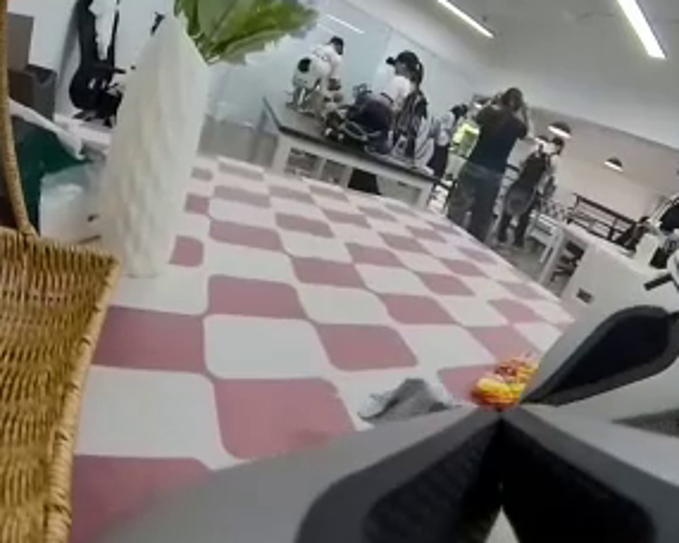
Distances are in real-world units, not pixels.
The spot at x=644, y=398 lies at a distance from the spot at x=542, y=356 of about 12.0 inches.
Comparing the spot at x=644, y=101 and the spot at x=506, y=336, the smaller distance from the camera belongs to the spot at x=506, y=336.
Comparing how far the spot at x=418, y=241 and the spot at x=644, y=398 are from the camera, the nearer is the spot at x=644, y=398.
